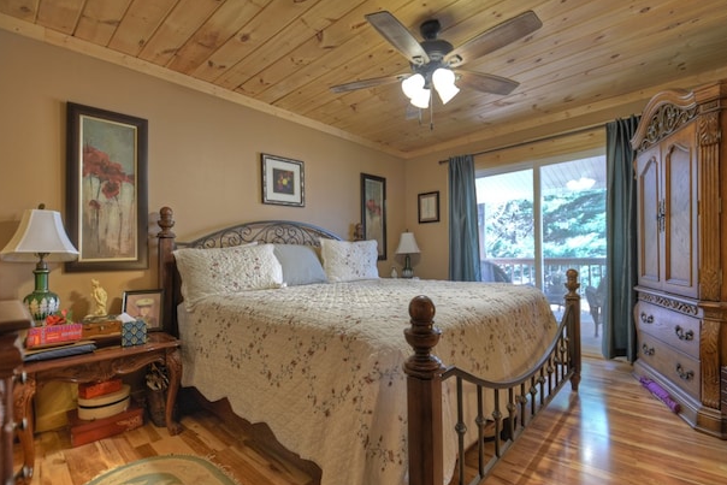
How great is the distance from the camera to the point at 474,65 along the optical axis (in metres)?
2.62

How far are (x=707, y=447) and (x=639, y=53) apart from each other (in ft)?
8.23

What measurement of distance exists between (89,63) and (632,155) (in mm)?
4246

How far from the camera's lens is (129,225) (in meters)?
2.44

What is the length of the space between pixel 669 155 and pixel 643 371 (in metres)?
1.62

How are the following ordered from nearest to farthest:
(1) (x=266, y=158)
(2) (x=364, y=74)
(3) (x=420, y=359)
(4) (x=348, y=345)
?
(3) (x=420, y=359) → (4) (x=348, y=345) → (2) (x=364, y=74) → (1) (x=266, y=158)

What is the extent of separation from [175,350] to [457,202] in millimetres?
3300

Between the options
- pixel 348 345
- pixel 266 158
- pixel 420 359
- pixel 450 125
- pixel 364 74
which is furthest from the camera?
pixel 450 125

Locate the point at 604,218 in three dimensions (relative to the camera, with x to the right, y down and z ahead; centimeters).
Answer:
(232, -23, 341)

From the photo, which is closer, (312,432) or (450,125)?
(312,432)

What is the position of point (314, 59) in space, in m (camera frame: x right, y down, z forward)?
(-0.35, -1.31, 2.53)

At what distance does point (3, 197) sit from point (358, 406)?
2333mm

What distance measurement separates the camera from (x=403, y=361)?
1204mm

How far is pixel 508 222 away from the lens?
4.10 metres

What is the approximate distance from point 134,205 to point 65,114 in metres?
0.66

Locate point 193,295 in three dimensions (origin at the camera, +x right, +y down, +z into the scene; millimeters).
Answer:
(-1123, 351, 2308)

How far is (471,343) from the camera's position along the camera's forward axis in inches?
62.5

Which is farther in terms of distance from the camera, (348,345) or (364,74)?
(364,74)

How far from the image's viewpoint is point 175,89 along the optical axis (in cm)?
270

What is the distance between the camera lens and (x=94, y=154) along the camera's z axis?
2299 mm

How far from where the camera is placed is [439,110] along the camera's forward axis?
344cm

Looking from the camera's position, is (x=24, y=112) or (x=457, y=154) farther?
(x=457, y=154)

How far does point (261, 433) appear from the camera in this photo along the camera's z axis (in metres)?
1.82
